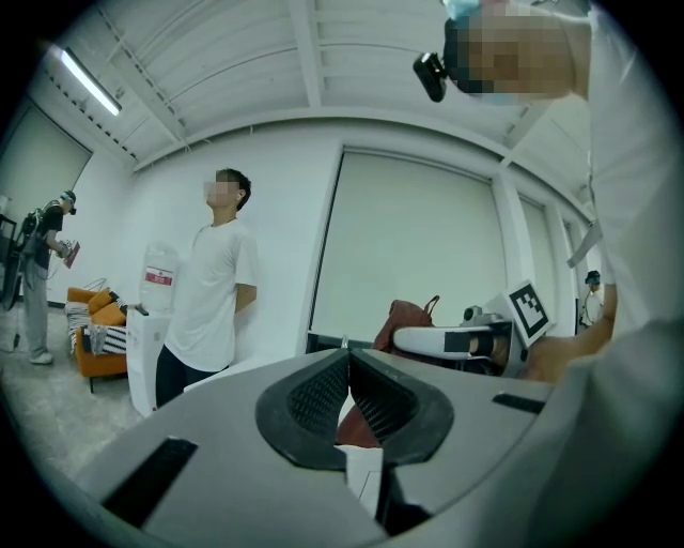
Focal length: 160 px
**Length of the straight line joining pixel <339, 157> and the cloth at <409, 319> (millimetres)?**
1517 mm.

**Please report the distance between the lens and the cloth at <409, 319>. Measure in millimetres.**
166 mm.

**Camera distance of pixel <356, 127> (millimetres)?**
1174 mm.

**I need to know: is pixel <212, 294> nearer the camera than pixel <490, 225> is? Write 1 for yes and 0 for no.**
1

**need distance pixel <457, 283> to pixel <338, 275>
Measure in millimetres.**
872 mm.

